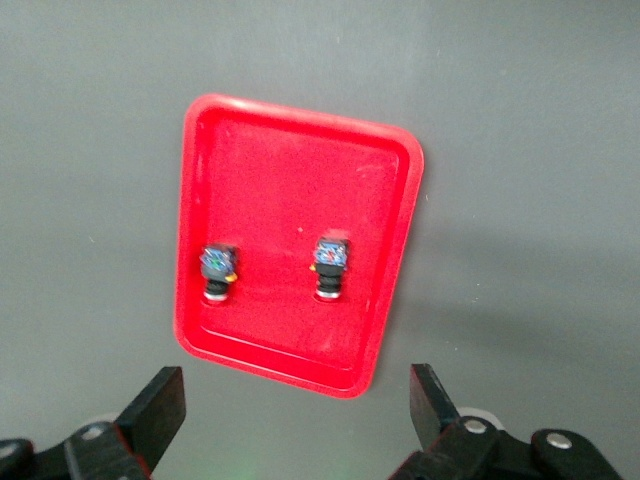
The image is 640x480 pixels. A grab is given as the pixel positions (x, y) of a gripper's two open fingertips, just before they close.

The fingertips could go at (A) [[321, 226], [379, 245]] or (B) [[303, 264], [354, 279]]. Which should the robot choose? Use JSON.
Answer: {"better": "B", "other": "slips"}

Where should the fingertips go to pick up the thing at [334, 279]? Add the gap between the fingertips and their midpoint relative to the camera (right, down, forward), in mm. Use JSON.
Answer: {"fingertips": [[305, 260], [354, 273]], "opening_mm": 61, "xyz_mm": [8, 27, 464]}

